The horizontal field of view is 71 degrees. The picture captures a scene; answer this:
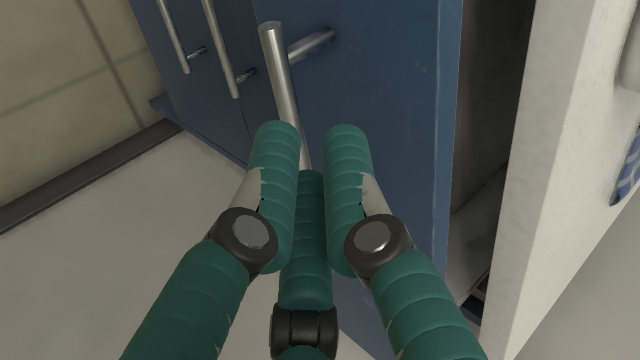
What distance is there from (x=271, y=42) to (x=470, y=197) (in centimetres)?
45.2

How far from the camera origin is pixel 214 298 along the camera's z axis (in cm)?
7.6

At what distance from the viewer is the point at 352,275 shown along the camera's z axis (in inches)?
3.97

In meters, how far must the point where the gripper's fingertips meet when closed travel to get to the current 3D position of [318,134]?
0.188

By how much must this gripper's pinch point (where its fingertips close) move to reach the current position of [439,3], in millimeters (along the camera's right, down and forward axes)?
(53, -73, 56)

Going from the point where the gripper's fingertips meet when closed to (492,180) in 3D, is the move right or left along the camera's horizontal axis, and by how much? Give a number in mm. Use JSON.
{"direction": "right", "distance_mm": 241}

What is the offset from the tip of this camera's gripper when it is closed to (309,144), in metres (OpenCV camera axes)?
(-0.005, -0.026, 0.204)

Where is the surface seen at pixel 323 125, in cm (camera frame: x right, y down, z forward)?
(0.2, -3.7, 30.4)

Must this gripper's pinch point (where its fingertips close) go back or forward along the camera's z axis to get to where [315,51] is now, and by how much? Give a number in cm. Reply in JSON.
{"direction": "forward", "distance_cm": 11.0}

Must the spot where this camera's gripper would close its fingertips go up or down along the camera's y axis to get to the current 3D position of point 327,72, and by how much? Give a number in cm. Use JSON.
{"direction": "up", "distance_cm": 6.4}

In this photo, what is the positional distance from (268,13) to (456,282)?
36.6 cm

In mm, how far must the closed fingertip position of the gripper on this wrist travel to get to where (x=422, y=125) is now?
121

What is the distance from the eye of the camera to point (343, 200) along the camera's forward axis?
4.11 inches

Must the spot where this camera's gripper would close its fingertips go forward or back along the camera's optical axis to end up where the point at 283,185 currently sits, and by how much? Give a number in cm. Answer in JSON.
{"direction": "back", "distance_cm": 2.2}

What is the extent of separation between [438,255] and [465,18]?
232 millimetres

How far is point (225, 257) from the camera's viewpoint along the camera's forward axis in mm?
82

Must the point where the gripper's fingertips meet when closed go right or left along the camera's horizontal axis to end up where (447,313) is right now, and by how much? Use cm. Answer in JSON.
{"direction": "right", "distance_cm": 2.4}

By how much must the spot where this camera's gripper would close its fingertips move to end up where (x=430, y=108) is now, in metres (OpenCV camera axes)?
(0.058, -0.035, 0.092)

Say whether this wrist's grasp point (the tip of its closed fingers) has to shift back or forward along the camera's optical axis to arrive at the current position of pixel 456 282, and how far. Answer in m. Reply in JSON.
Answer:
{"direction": "forward", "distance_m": 0.374}

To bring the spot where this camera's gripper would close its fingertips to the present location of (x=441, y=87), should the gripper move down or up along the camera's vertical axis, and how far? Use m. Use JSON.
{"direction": "up", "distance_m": 0.043}
